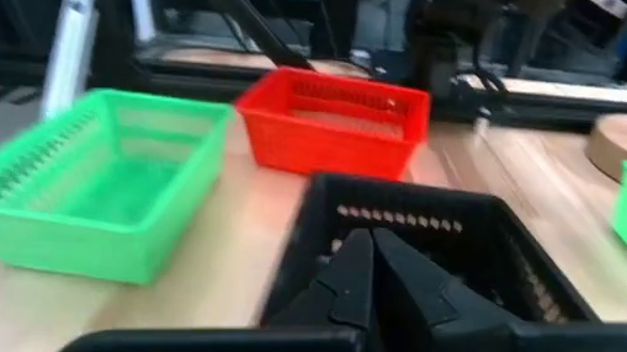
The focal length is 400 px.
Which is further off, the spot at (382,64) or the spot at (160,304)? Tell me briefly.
That's the spot at (382,64).
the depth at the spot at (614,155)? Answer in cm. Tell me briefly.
About 37.7 cm.
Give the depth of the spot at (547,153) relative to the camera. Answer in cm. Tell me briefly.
Roughly 41.1 cm from the viewpoint.
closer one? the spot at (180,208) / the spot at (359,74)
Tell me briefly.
That's the spot at (180,208).
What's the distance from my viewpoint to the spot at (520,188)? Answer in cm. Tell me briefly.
Approximately 35.0 cm.
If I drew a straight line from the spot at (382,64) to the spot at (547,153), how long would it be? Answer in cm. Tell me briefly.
Around 23.4 cm.
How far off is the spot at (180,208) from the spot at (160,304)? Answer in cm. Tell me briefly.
Roughly 5.6 cm in a straight line.
